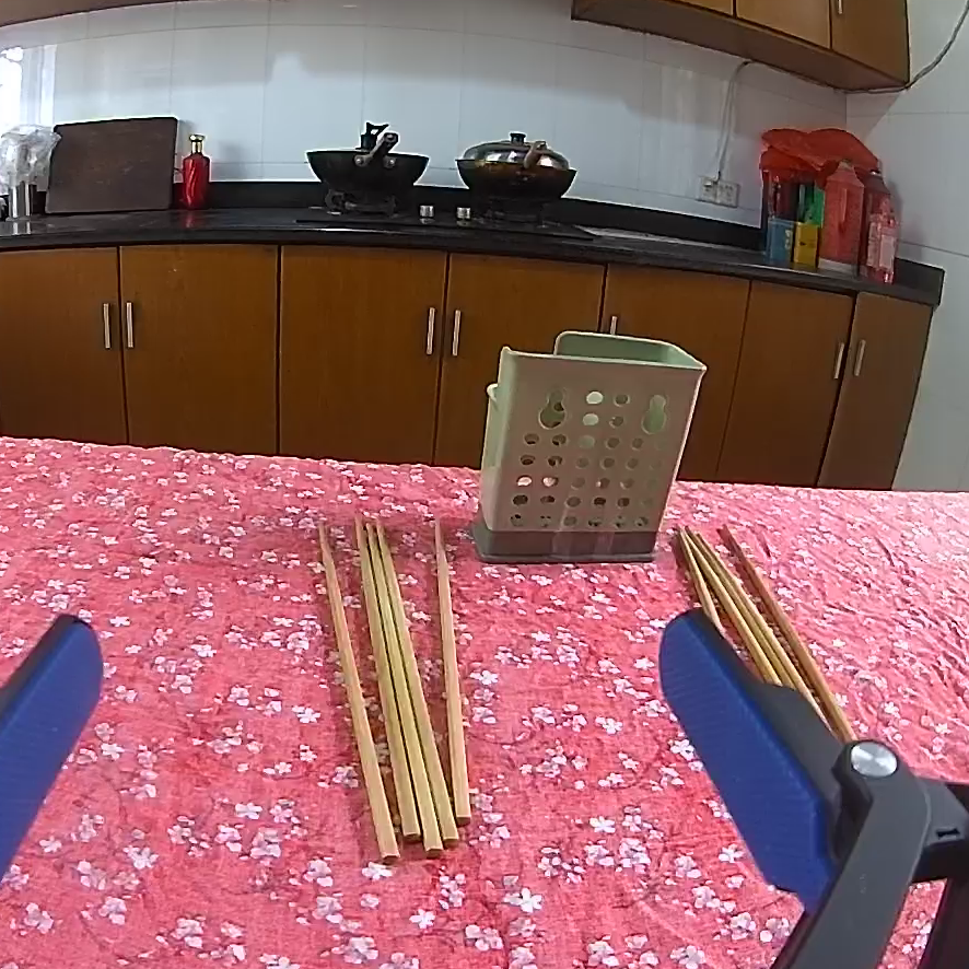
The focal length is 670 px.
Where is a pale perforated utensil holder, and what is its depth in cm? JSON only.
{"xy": [591, 419], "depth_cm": 38.9}
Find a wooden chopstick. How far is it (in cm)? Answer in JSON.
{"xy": [335, 602], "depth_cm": 36.5}
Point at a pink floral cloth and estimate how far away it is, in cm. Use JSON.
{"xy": [196, 923], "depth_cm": 17.8}
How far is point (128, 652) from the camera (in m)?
0.312
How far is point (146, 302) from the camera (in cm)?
142.3
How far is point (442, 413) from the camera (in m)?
1.556
